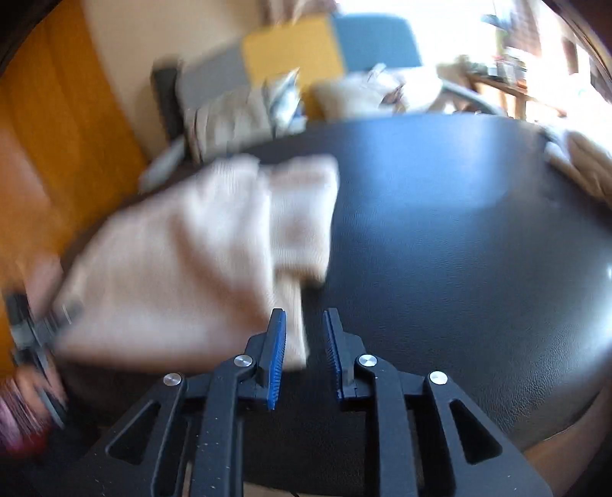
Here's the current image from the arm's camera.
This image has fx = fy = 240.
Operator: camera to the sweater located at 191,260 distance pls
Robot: The camera is 191mm from the sweater located at 191,260.
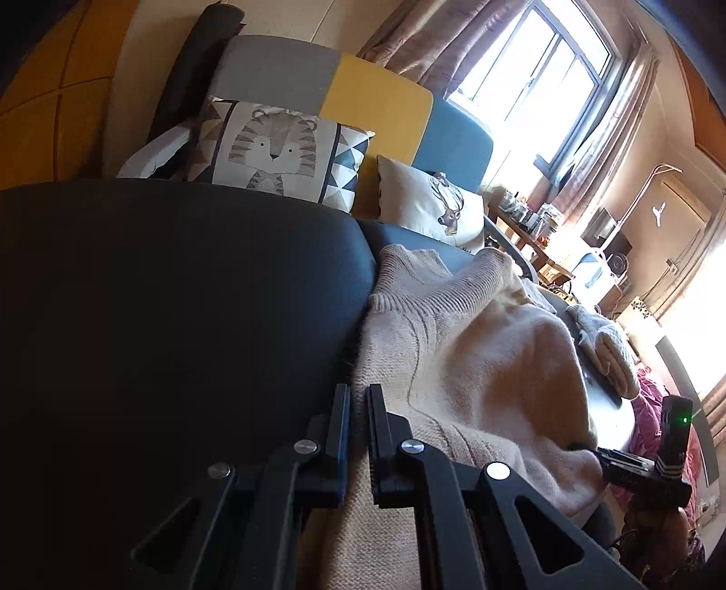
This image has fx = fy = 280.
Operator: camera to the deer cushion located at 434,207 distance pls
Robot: The camera is 859mm from the deer cushion located at 434,207.
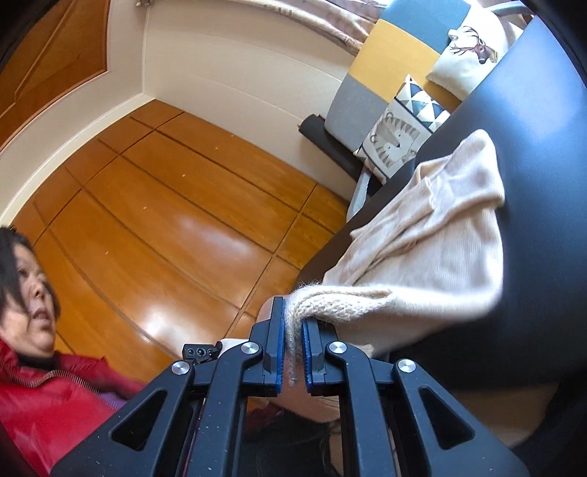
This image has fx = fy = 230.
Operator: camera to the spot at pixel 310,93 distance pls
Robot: The camera is 1211mm from the spot at pixel 310,93.
